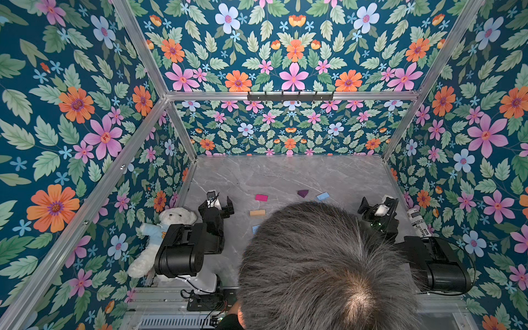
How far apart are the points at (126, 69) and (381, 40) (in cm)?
97.2
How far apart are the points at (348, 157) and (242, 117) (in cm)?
67.0
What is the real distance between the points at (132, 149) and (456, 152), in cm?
122.1
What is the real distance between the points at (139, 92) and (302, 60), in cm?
67.3
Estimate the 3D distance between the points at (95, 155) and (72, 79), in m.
0.213
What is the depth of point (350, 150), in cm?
124.2
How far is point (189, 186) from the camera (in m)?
1.107
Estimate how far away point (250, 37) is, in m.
0.775
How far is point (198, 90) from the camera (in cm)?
93.9
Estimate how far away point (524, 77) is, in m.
0.563
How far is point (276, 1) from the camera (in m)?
0.687
